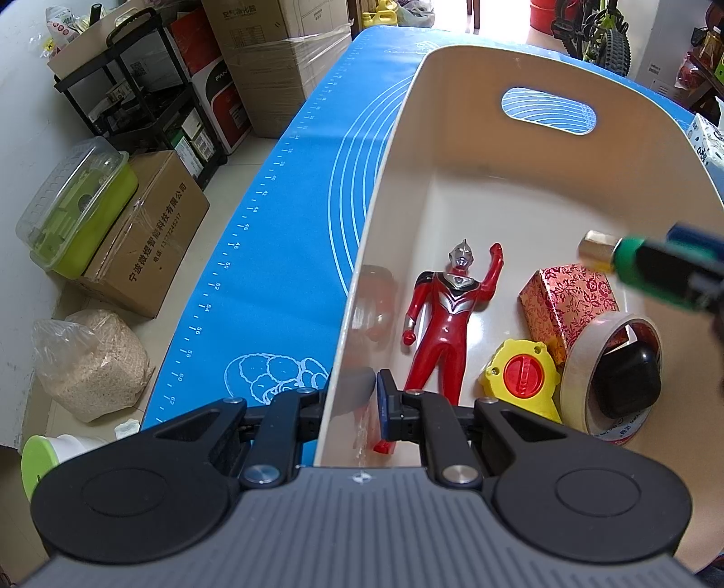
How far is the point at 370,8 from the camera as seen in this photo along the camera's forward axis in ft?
3.483

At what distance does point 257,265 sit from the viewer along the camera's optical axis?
0.837 ft

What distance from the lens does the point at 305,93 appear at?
0.833 m

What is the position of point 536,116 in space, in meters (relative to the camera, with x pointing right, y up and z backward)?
(0.200, 0.206, -0.309)

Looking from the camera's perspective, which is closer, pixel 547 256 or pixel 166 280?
pixel 547 256

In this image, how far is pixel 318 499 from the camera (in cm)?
4.7

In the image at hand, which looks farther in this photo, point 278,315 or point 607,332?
point 278,315

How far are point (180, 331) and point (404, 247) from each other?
18.3cm

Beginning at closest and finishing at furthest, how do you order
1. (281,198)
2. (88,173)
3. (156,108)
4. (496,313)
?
(496,313) → (281,198) → (88,173) → (156,108)

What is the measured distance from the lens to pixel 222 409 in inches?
3.11

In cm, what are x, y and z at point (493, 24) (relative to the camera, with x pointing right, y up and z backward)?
(75.8, 157.3, -136.6)

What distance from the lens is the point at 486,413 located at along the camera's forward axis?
7.6 cm

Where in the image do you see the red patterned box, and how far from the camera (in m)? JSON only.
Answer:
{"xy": [567, 300], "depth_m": 0.176}

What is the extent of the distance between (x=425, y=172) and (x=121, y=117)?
0.979 metres

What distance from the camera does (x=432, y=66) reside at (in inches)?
7.09

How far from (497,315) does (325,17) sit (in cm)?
99.7

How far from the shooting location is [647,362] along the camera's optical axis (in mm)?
132

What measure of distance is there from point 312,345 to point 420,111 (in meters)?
0.163
